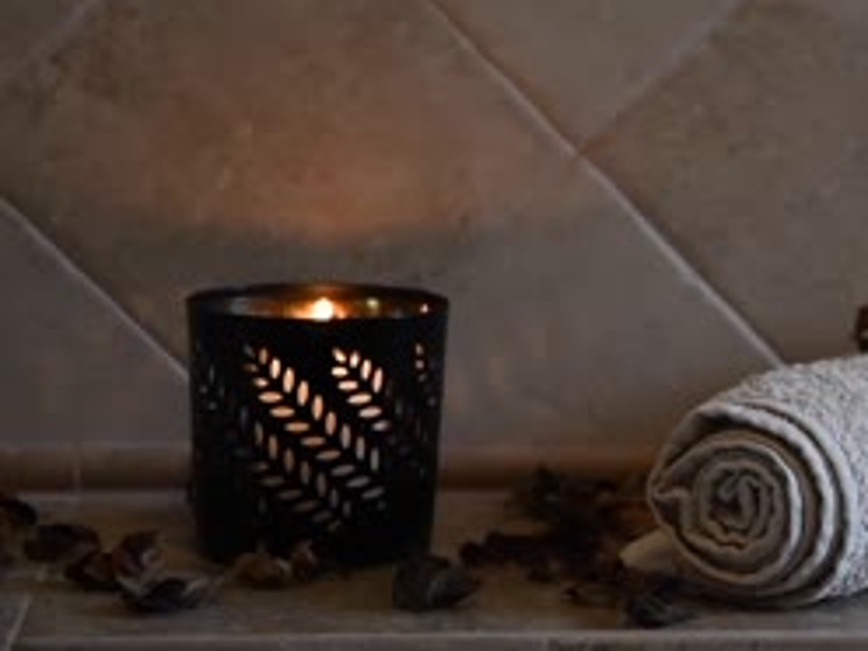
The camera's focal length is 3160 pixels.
**Before the grasp: does the perforated metal candle holder at (316, 418) fit within a 5 inches grip aperture? True or false?**
True

